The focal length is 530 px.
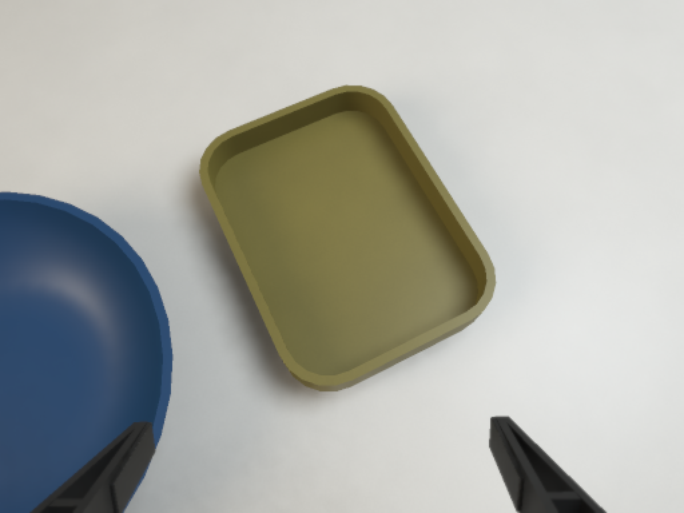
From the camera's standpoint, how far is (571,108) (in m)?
0.23

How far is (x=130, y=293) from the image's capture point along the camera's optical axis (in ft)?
0.60

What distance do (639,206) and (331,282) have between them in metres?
0.13

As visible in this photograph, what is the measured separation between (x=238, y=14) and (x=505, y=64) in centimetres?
12.6

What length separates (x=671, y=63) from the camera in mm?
239

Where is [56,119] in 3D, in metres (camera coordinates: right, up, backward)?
(-0.123, 0.059, -0.228)

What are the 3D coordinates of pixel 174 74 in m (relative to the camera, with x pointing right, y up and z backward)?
(-0.075, 0.082, -0.237)

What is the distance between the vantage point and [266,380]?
0.616 ft

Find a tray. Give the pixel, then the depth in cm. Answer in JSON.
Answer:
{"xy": [345, 237], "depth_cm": 20.5}

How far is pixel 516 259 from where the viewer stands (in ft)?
0.67

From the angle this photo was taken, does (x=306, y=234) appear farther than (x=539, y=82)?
No

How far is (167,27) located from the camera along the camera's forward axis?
9.72 inches

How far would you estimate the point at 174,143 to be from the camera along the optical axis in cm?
22.4

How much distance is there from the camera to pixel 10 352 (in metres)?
0.19

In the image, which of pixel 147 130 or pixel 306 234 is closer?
pixel 306 234

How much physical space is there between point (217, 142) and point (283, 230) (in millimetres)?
43

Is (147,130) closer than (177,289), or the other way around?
(177,289)

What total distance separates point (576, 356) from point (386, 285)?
0.07 metres
